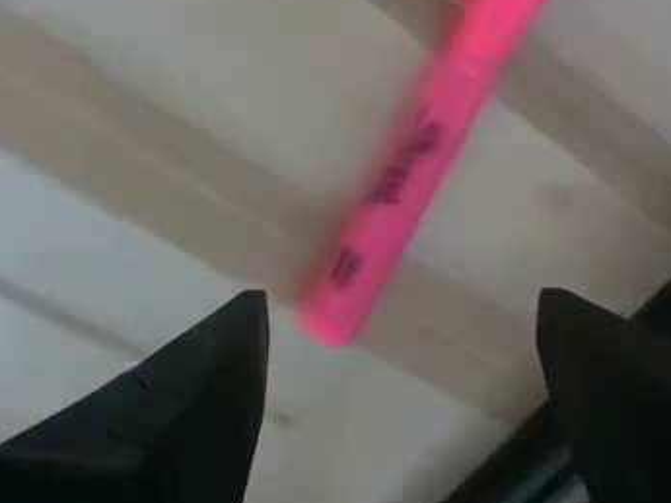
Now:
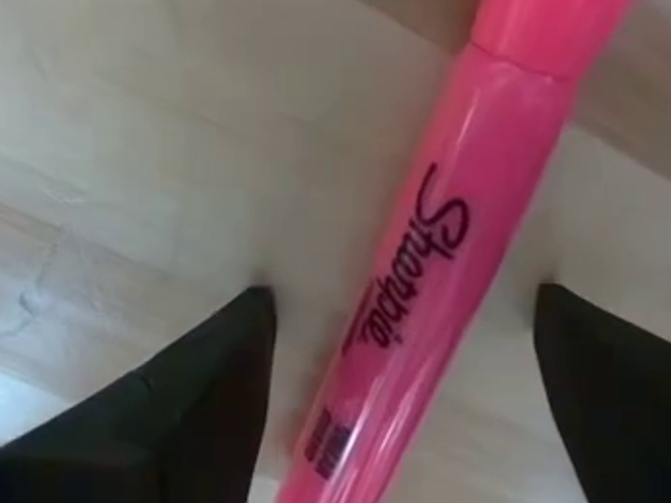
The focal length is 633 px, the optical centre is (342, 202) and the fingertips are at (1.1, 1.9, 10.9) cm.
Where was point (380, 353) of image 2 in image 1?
[383, 208]
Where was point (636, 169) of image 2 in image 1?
[520, 123]
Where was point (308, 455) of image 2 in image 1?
[332, 277]
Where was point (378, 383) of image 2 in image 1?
[380, 227]
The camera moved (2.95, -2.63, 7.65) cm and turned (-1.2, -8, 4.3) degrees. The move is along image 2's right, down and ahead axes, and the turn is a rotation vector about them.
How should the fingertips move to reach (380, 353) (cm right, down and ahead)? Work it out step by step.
In image 1: (383, 208)
Lens distortion: small
With the camera's turn undone = (383, 208) rotated by (1.2, 8, -4.3) degrees = (473, 188)
Disparity in y = 188 - 353 = -165 px
Pixels from centre = 188 - 202 = -14 px
Depth = (focal length · move down - pixels from centre · move ahead) / disparity = (633 · (-2.63) - (-14) · 7.65) / (-165) = (-1664.79 - (-107.1)) / (-165) = -1557.69 / (-165) = 9.4 cm
Right of the camera = (x - centre x) · depth / focal length = (380 - 342) · 9.4 / 633 = 0.6 cm
Down from the camera = (y - centre y) · depth / focal length = (353 - 202) · 9.4 / 633 = 2.2 cm
From the fingertips = (right, down, depth) - fingertips = (0.6, 2.2, 9.4) - (1.1, 1.9, 10.9) = (-0.5, 0.3, -1.5) cm
Would closing now pinch that exact spot? yes
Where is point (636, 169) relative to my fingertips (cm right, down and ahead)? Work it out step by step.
In image 1: (520, 123)
Lens distortion: small
With the camera's turn undone = (520, 123) rotated by (1.2, 8, -4.3) degrees = (613, 88)
Disparity in y = 88 - 169 = -81 px
Pixels from centre = 88 - 202 = -114 px
Depth = (focal length · move down - pixels from centre · move ahead) / disparity = (633 · (-2.63) - (-114) · 7.65) / (-81) = (-1664.79 - (-872.1)) / (-81) = -792.69 / (-81) = 9.8 cm
Right of the camera = (x - centre x) · depth / focal length = (636 - 342) · 9.8 / 633 = 4.6 cm
Down from the camera = (y - centre y) · depth / focal length = (169 - 202) · 9.8 / 633 = -0.5 cm
From the fingertips = (right, down, depth) - fingertips = (4.6, -0.5, 9.8) - (1.1, 1.9, 10.9) = (3.5, -2.4, -1.1) cm
Would closing now pinch that exact spot? no
